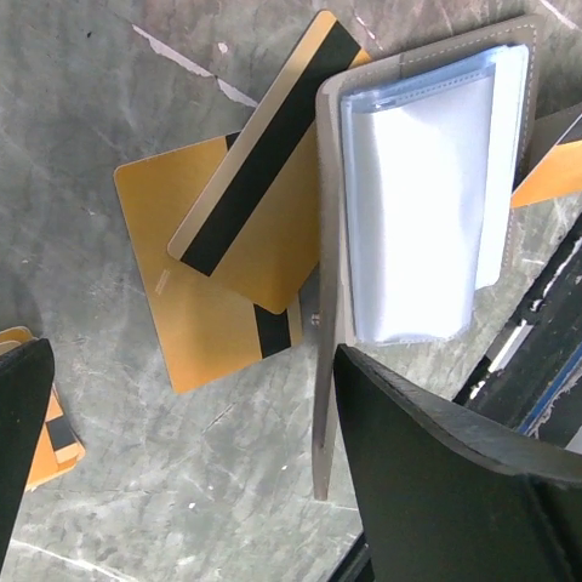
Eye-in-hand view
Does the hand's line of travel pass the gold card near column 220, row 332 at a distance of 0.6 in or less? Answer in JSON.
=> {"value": false}
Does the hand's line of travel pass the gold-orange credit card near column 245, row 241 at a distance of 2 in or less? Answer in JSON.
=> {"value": true}
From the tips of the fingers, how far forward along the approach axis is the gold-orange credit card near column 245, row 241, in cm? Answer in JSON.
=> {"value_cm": 4.3}
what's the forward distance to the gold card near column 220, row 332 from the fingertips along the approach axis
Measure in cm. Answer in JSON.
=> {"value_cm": 2.6}
